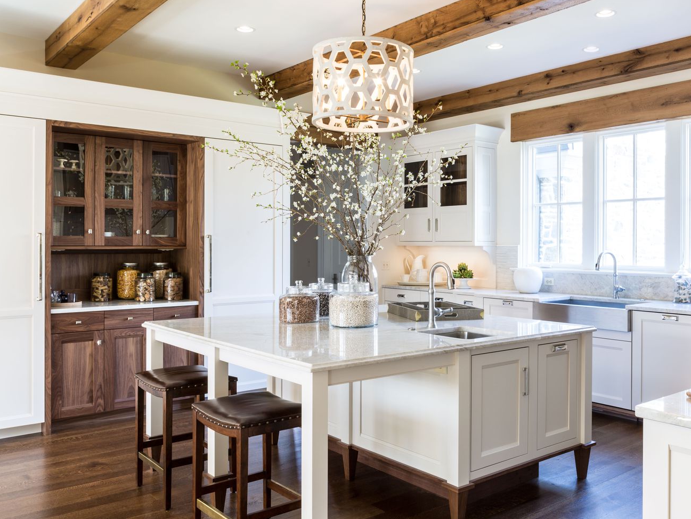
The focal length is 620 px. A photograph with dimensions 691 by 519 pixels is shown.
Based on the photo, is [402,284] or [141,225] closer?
[141,225]

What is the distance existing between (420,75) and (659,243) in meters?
2.55

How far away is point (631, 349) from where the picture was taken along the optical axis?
14.9 ft

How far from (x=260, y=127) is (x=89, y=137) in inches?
54.4

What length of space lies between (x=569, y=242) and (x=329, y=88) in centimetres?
360

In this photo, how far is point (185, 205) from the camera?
5342 mm

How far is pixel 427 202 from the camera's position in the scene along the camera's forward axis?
661cm

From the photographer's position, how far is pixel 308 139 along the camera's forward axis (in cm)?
336

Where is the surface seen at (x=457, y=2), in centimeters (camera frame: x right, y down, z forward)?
(72, -164, 389)

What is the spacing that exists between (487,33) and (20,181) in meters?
3.41

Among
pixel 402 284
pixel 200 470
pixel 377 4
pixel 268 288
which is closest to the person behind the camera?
pixel 200 470

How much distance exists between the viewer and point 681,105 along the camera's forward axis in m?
4.66

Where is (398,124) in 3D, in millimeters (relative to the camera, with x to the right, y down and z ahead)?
(274, -696, 3153)

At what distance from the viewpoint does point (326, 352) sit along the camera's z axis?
256cm

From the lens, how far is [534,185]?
5955 mm

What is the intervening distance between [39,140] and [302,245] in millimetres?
2822

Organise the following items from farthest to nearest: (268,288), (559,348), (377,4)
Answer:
(268,288) > (377,4) > (559,348)

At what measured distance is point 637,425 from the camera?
447cm

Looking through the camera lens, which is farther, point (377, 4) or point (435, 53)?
point (435, 53)

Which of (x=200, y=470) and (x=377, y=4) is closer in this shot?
(x=200, y=470)

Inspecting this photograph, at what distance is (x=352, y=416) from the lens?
137 inches

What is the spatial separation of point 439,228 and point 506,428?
3534 millimetres

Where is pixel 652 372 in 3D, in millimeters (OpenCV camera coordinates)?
(2251, 823, 4380)
